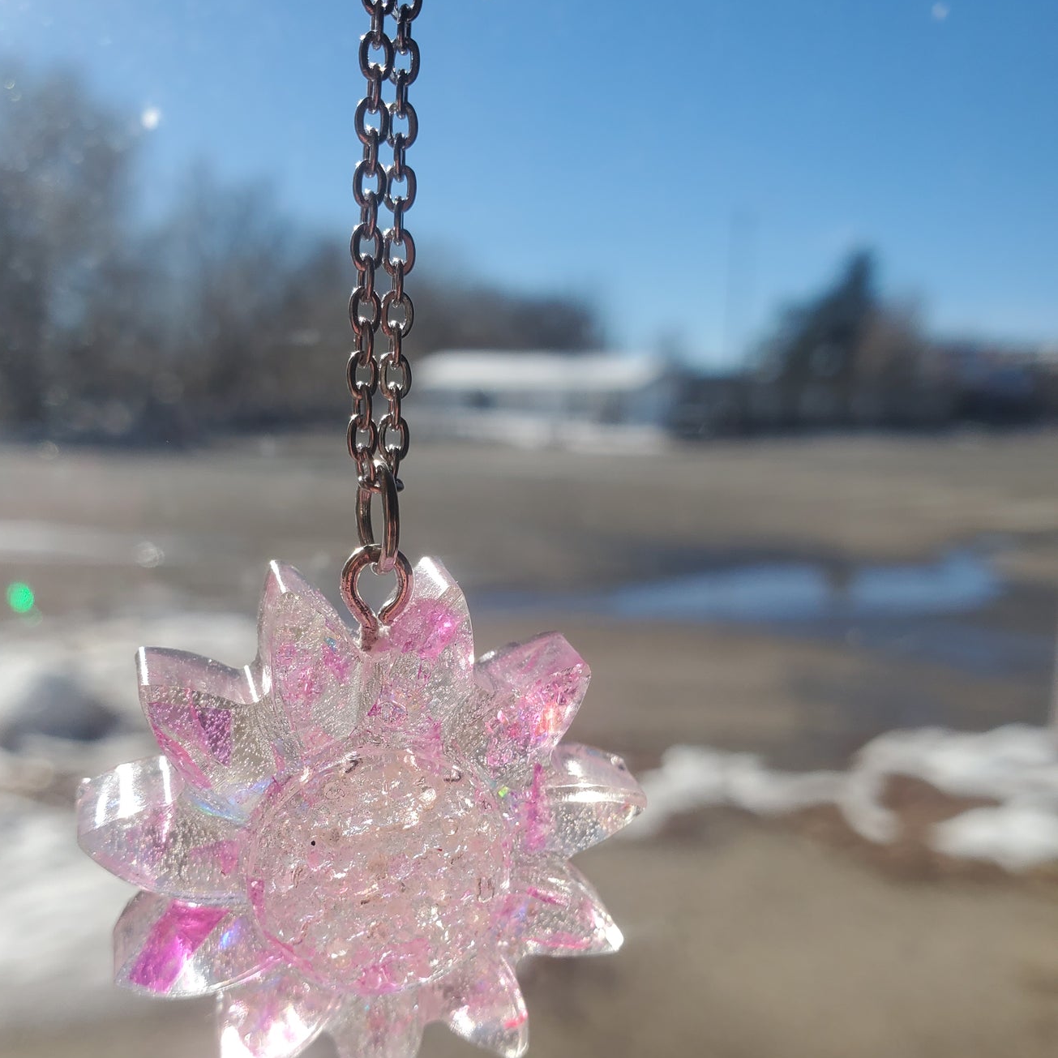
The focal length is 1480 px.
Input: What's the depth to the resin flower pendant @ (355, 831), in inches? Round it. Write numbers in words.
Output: four inches
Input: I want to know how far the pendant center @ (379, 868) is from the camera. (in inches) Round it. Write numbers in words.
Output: four inches
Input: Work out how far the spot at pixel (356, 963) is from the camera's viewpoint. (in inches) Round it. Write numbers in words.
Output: four inches
